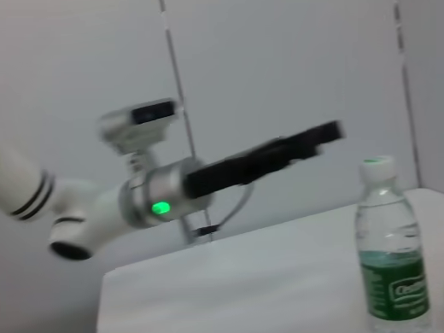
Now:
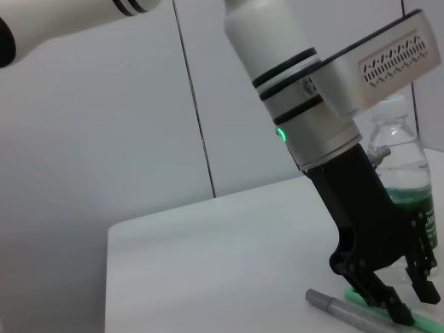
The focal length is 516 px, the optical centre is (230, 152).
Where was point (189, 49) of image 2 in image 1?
[184, 94]
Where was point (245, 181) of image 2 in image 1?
[242, 224]
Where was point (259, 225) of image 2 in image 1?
[254, 276]
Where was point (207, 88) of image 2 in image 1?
[202, 132]
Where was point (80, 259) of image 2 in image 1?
[74, 307]
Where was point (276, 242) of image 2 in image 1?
[269, 296]
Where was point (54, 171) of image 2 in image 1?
[48, 218]
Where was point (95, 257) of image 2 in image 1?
[89, 305]
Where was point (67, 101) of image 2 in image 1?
[61, 148]
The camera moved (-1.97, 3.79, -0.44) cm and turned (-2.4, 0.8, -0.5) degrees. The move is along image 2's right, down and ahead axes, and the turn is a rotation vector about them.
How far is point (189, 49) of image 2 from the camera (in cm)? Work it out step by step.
Match in image 1: (184, 94)
Lens distortion: small
Corrected for the turn = (184, 94) rotated by (2.4, -0.8, 0.5) degrees = (177, 71)
Parallax in y = 71 - 49 = 22 px
Pixels from centre = 71 - 152 = -81 px
Depth = (focal length * move down - pixels from centre * move ahead) / parallax = (516 * 3.79 - (-81) * (-0.44)) / 22 = (1955.64 - 35.64) / 22 = 1920 / 22 = 87.3 cm
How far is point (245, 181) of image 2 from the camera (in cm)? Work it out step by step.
Match in image 1: (242, 224)
Lens distortion: small
Corrected for the turn = (242, 224) rotated by (2.4, -0.8, 0.5) degrees = (234, 202)
Parallax in y = 202 - 181 = 21 px
Pixels from centre = 202 - 152 = 50 px
Depth = (focal length * move down - pixels from centre * move ahead) / parallax = (516 * 3.79 - 50 * (-0.44)) / 21 = (1955.64 - (-22)) / 21 = 1977.64 / 21 = 94.2 cm
